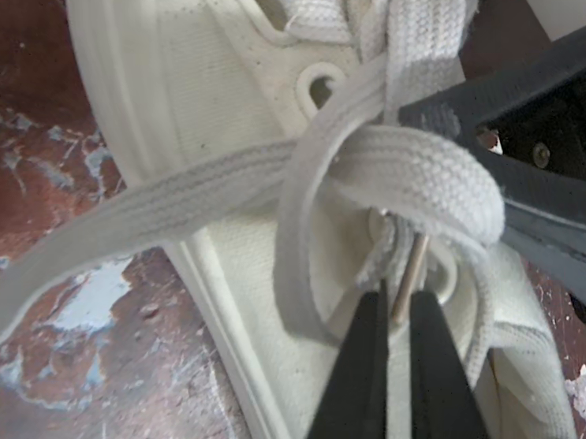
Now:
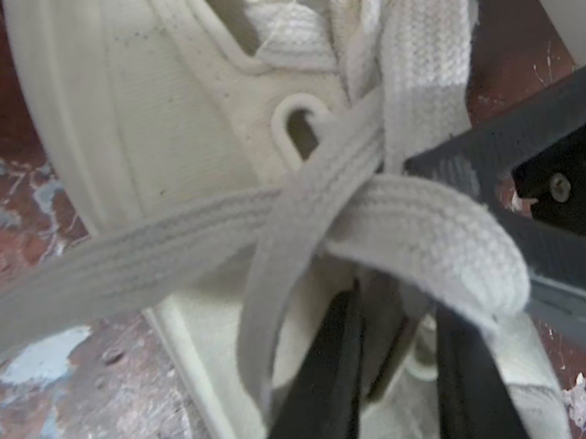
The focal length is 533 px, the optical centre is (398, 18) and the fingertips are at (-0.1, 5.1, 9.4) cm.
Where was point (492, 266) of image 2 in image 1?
[472, 197]
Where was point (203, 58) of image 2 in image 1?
[238, 31]
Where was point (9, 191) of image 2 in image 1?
[64, 156]
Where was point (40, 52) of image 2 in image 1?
[101, 25]
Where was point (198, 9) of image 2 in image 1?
out of view
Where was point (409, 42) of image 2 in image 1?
[413, 12]
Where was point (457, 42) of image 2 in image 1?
[454, 18]
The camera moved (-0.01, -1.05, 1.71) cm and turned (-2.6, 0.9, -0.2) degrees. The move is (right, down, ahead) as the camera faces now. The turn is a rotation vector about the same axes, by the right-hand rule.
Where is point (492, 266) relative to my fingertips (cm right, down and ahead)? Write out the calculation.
Match in image 1: (472, 197)
Lens distortion: small
Corrected for the turn = (472, 197) rotated by (2.6, -0.9, 0.2) degrees = (462, 170)
Parallax in y = 170 − 266 = -96 px
Pixels from centre = 170 − 18 = 152 px
Depth = (focal length × move down − pixels from centre × move ahead) ÷ parallax = (533 × (-1.05) − 152 × 1.71) ÷ (-96) = (-559.65 − 259.92) ÷ (-96) = -819.57 ÷ (-96) = 8.5 cm
Right of the camera ≈ 1.5 cm
Down from the camera ≈ 3.7 cm
Offset = (right, down, depth) − fingertips = (1.5, 3.7, 8.5) − (-0.1, 5.1, 9.4) = (1.6, -1.4, -0.9) cm
Would the fingertips close on that exact spot? maybe
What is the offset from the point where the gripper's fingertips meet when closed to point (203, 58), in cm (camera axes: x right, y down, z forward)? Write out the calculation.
Match in image 1: (238, 31)
Lens distortion: small
Corrected for the turn = (238, 31) rotated by (2.6, -0.9, 0.2) degrees = (229, 6)
Parallax in y = 6 − 58 = -52 px
Pixels from centre = 6 − 18 = -12 px
Depth = (focal length × move down − pixels from centre × move ahead) ÷ parallax = (533 × (-1.05) − (-12) × 1.71) ÷ (-52) = (-559.65 − (-20.52)) ÷ (-52) = -539.13 ÷ (-52) = 10.4 cm
Right of the camera = (x − centre x) × depth ÷ focal length = (203 − 398) × 10.4 ÷ 533 = -3.8 cm
Down from the camera = (y − centre y) × depth ÷ focal length = (58 − 18) × 10.4 ÷ 533 = 0.8 cm
Offset = (right, down, depth) − fingertips = (-3.8, 0.8, 10.4) − (-0.1, 5.1, 9.4) = (-3.7, -4.3, 1.0) cm
Would the fingertips close on that exact spot? no
